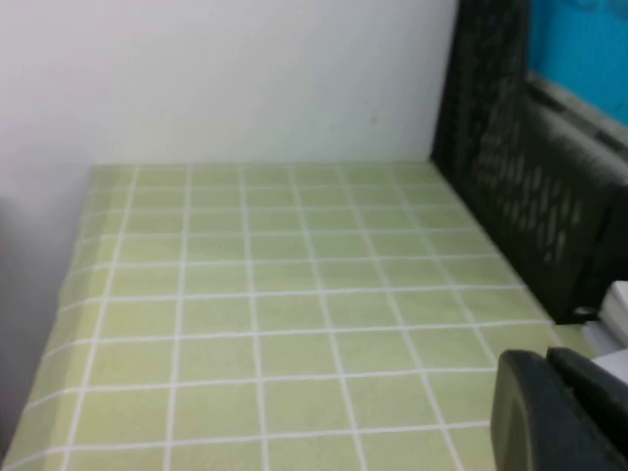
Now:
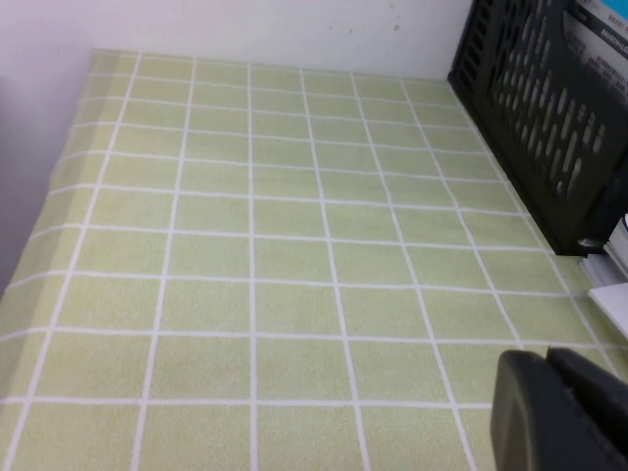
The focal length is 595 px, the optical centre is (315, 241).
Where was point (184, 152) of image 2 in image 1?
[186, 257]
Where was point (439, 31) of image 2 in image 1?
[416, 118]
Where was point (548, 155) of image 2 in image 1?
[532, 228]
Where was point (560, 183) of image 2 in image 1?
[548, 254]
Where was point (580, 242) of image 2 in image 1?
[575, 311]
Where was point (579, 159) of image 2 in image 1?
[562, 231]
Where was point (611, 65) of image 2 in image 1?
[579, 141]
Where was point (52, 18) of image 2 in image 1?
[53, 141]
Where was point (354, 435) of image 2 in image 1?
out of view
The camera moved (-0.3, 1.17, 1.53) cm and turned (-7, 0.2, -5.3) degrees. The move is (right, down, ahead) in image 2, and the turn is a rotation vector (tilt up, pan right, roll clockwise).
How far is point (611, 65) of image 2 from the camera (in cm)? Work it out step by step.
In image 1: (579, 141)
Lens distortion: small
Without the rotation = (579, 141) rotated by (7, -0.2, 5.3) degrees = (595, 90)
Shift in y = 90 - 65 = 25 px
Pixels from centre = 90 - 241 = -151 px
Depth = (focal length * move down - pixels from centre * move ahead) / shift = (595 * 1.17 - (-151) * 1.53) / 25 = (696.15 - (-231.03)) / 25 = 927.18 / 25 = 37.1 cm
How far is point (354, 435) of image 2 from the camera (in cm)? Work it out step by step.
In image 1: out of view, so can't triangulate
Depth by eye ~ 27.0 cm
